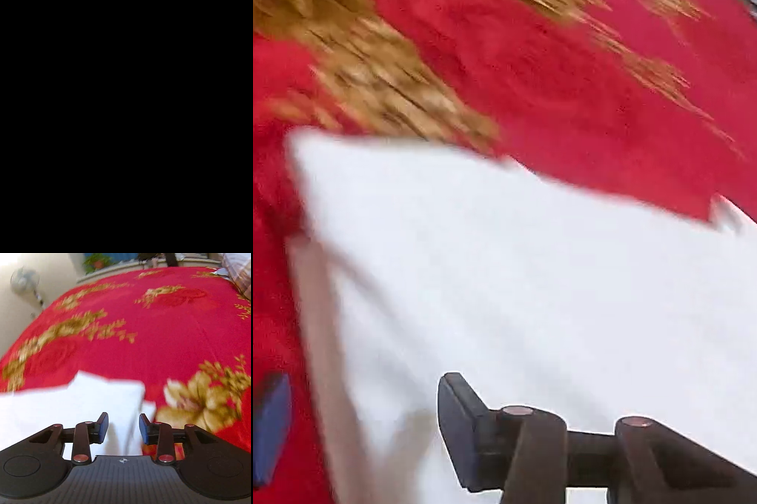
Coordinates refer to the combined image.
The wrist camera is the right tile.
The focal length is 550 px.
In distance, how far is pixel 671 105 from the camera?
536 mm

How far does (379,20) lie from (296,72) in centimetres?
10.0

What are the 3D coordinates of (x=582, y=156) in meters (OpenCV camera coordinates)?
(0.057, -0.067, 0.388)

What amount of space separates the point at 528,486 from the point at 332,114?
0.25 meters

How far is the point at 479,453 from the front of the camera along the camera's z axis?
102mm

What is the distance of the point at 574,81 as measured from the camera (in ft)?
1.48

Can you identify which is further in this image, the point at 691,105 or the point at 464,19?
the point at 691,105

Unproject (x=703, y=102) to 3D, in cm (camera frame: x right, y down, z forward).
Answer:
(23.9, -17.0, 60.3)

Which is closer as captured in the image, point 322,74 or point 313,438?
point 313,438

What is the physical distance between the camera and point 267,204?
9.01 inches

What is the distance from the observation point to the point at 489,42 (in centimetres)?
41.8

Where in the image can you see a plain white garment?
[568, 290]

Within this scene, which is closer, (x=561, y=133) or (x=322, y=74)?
(x=322, y=74)

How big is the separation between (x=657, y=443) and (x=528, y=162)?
271mm

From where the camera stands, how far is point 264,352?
0.631 ft

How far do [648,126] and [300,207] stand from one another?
338mm

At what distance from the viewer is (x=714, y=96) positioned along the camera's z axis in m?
0.64

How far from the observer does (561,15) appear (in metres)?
0.53
